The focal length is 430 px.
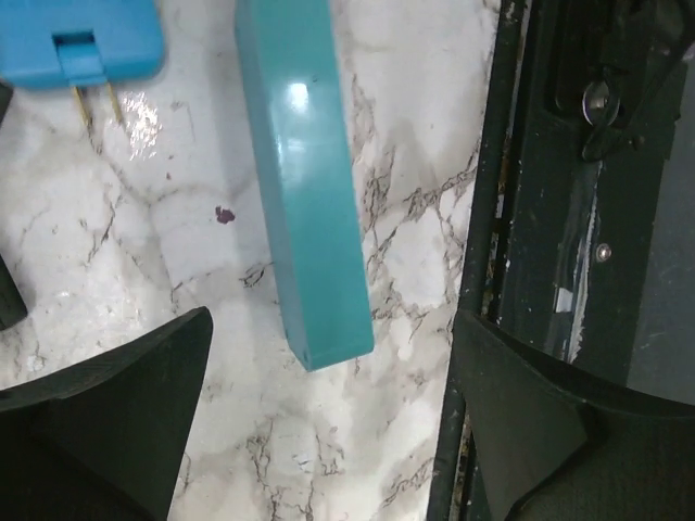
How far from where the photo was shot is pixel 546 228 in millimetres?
276

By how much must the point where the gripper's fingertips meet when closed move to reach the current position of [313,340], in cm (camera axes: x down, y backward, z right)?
(1.2, -2.9, -0.9)

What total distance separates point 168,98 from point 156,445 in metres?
0.152

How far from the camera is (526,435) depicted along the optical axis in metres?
0.086

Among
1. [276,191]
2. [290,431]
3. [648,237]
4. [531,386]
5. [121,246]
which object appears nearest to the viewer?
[531,386]

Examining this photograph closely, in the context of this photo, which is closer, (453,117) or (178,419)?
(178,419)

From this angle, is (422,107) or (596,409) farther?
(422,107)

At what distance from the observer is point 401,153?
0.233 meters

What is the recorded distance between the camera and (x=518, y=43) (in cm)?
25.2

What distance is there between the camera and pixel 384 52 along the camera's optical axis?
0.223 metres

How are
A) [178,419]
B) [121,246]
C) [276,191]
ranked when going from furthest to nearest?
[121,246] > [276,191] > [178,419]

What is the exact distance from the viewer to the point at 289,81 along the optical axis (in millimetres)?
159

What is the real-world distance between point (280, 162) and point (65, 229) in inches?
4.08

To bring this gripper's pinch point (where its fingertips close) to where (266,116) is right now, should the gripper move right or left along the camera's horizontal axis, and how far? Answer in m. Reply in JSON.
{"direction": "left", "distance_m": 0.025}

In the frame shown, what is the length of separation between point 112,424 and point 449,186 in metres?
0.207

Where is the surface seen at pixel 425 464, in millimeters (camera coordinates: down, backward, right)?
(125, -266, 47)

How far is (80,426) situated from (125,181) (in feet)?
0.467

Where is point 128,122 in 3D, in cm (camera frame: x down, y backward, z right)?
(-6.4, -18.8, -9.9)

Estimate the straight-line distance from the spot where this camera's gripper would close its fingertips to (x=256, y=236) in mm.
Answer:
83

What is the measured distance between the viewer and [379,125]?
22.7 cm

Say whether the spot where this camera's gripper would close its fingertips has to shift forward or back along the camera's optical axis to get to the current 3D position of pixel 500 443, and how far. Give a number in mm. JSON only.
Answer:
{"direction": "back", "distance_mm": 48}

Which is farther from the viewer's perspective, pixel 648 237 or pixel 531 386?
pixel 648 237

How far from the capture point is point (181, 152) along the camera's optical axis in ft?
0.645

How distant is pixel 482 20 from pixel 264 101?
155 millimetres

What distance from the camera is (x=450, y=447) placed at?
273 millimetres

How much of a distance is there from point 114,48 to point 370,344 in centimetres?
16.2

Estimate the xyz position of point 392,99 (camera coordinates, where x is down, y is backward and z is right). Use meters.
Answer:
(-0.089, -0.228, 0.022)
